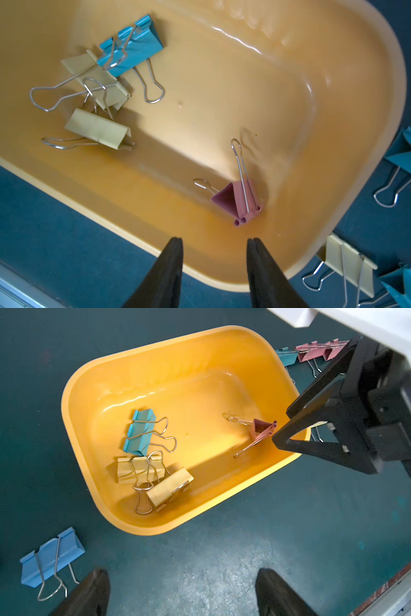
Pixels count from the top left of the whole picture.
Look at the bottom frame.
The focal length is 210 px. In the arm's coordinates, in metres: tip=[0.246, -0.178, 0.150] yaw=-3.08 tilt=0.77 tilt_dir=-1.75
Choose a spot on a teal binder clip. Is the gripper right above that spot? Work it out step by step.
Teal binder clip: pixel (140, 432)
Going straight down, the gripper lands at: (155, 549)
Error right in the picture ≈ -0.022 m
Error up in the picture ≈ 0.124 m
Picture right, in the arm's axes = (cos(yaw), sin(yaw)) = (cos(-3.08), sin(-3.08)) = (-0.998, -0.062)
Picture up, in the arm's axes = (-sin(yaw), cos(yaw)) = (0.062, -0.998)
Move = error right × picture right + error up × picture up = -0.022 × (-0.998, -0.062) + 0.124 × (0.062, -0.998) = (0.030, -0.122) m
Goal = tip + move = (0.246, -0.178) + (0.030, -0.122) = (0.276, -0.300) m
Length of the move = √(0.030² + (-0.122)²) = 0.126 m
Lined up (within 0.02 m)? 0.126 ≥ 0.02, so no
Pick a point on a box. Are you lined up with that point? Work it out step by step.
Box: pixel (211, 389)
Going straight down, the gripper lands at: (155, 549)
Error right in the picture ≈ 0.070 m
Error up in the picture ≈ 0.193 m
Picture right, in the arm's axes = (cos(yaw), sin(yaw)) = (cos(-3.08), sin(-3.08)) = (-0.998, -0.062)
Picture up, in the arm's axes = (-sin(yaw), cos(yaw)) = (0.062, -0.998)
Move = error right × picture right + error up × picture up = 0.070 × (-0.998, -0.062) + 0.193 × (0.062, -0.998) = (-0.058, -0.197) m
Goal = tip + move = (0.246, -0.178) + (-0.058, -0.197) = (0.188, -0.375) m
Length of the move = √((-0.058)² + (-0.197)²) = 0.205 m
Lined up (within 0.02 m)? 0.205 ≥ 0.02, so no
